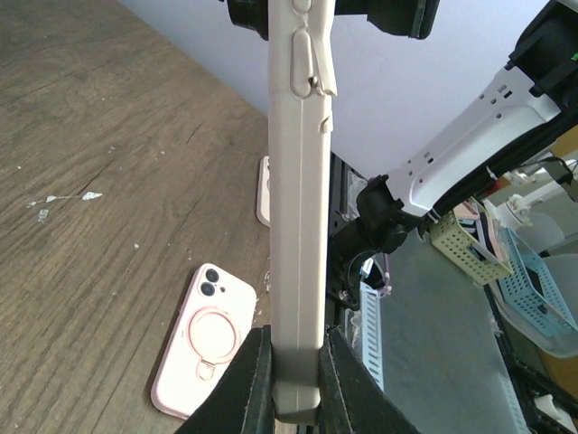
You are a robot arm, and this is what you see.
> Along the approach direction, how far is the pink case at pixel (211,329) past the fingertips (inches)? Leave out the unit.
7.8
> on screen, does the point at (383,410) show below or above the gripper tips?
below
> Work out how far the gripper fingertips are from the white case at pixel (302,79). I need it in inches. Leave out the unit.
2.7
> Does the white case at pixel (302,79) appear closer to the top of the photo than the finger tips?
yes
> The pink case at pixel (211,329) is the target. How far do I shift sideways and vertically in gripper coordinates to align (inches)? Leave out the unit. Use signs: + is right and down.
[-3.1, 6.7]
